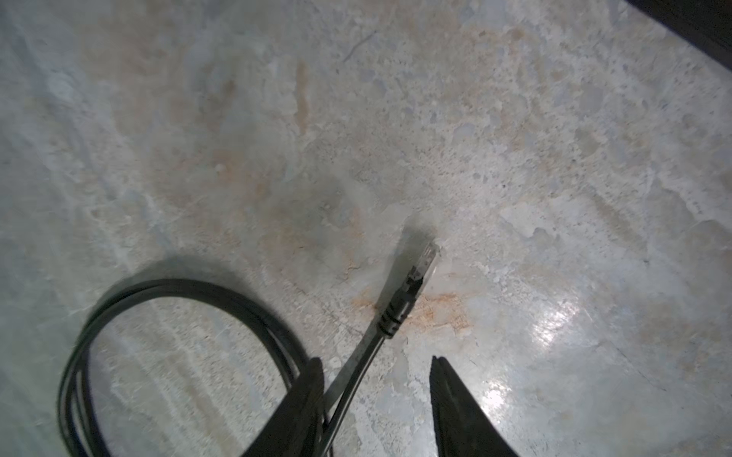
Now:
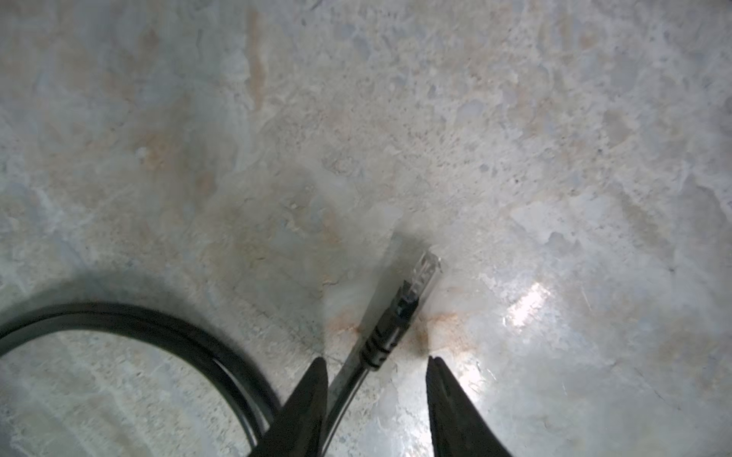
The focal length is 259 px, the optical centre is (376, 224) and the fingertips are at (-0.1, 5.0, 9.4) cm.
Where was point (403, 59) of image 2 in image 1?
[411, 94]
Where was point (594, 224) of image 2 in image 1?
[573, 221]
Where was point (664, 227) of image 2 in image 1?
[636, 224]
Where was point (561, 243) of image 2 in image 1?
[544, 237]
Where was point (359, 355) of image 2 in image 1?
[376, 326]
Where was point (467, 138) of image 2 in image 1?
[463, 152]
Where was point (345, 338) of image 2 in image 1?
[365, 313]
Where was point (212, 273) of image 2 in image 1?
[264, 258]
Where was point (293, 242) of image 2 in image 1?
[326, 234]
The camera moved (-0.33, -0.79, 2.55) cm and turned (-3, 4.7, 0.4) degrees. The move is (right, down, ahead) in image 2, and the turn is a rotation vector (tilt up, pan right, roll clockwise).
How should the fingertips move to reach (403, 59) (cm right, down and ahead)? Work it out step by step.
In image 1: (411, 94)
Lens distortion: small, but non-square pixels can throw off triangulation
Depth by eye ~ 8.7 cm
Right of the camera ~ 0.9 cm
Down from the camera ~ -5.2 cm
Offset = (right, down, depth) - fingertips = (0.9, -5.2, 8.7) - (-0.1, 5.0, 9.4) = (1.0, -10.2, -0.7) cm
Between the fingers? no
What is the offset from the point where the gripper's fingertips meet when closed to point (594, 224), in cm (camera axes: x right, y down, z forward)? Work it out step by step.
In image 1: (573, 221)
Lens distortion: small
With the camera's turn undone = (573, 221) rotated by (3, -4.7, -0.4) degrees = (542, 207)
Parallax in x = 542 - 594 = -52 px
Pixels from centre = 542 - 376 = 166 px
Depth = (focal length * move right - pixels from centre * move ahead) / parallax = (259 * (-0.33) - 166 * 2.55) / (-52) = (-85.47 - 423.3) / (-52) = -508.77 / (-52) = 9.8 cm
Right of the camera = (x - centre x) * depth / focal length = (594 - 376) * 9.8 / 259 = 8.2 cm
Down from the camera = (y - centre y) * depth / focal length = (224 - 224) * 9.8 / 259 = 0.0 cm
Offset = (right, down, depth) - fingertips = (8.2, 0.0, 9.8) - (-0.1, 5.0, 9.4) = (8.3, -5.0, 0.4) cm
Between the fingers? no
